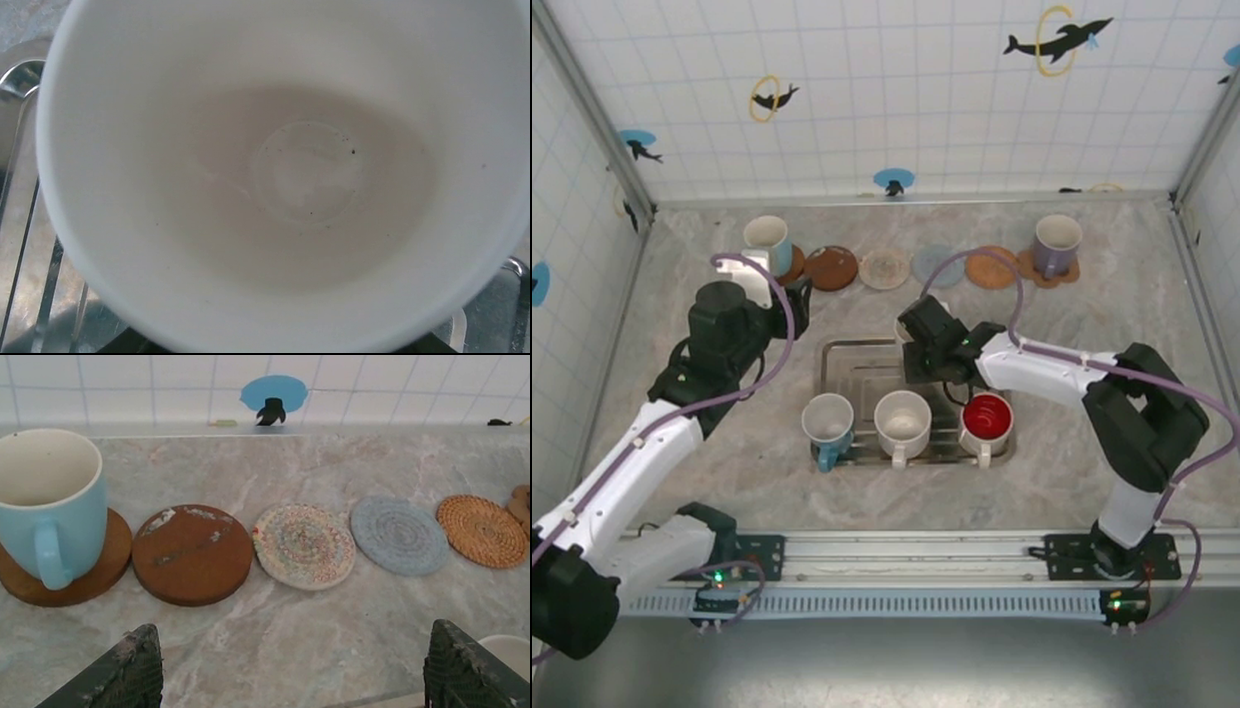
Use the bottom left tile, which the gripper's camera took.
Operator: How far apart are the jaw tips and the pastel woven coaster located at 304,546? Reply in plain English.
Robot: The gap from the gripper tips to the pastel woven coaster located at 304,546 is around 35.0cm.
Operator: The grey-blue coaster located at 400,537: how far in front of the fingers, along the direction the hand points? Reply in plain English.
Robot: Depth-wise, along the approach, the grey-blue coaster located at 400,537 lies in front of the fingers by 33.2cm.
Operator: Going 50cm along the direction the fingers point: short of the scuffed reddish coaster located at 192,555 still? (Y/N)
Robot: N.
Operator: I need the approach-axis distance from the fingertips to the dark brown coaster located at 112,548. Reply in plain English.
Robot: Along where the gripper points, the separation between its tips and the dark brown coaster located at 112,548 is 25.8cm.
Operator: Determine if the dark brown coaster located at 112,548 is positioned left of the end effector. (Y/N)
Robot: Y.
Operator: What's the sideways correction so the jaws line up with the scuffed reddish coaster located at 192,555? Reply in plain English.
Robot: The lateral move that lines the hand up with the scuffed reddish coaster located at 192,555 is 8.9cm left.
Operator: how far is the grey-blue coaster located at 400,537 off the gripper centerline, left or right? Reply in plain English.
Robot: For the fingers to line up with the grey-blue coaster located at 400,537, the hand should shift 11.7cm right.
